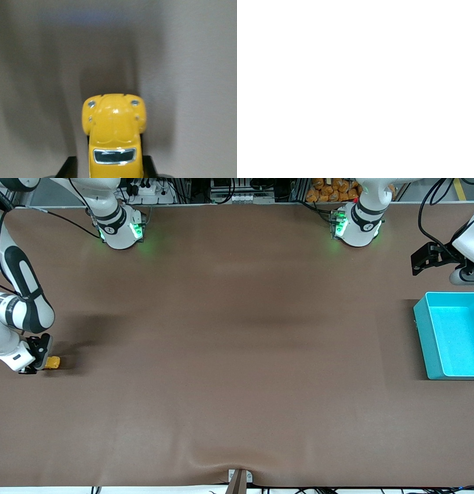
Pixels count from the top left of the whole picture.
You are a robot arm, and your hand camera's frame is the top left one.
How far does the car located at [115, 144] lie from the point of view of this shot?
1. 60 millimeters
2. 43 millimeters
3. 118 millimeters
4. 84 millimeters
3.

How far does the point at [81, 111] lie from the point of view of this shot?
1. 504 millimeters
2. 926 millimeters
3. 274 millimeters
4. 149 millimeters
4.

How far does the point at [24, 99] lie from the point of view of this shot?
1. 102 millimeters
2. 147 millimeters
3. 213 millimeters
2.

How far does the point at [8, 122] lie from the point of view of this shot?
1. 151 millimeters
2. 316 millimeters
1.

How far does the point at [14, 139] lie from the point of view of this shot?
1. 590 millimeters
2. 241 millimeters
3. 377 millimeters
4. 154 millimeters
4.

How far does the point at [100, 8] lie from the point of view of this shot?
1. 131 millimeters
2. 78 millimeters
1.

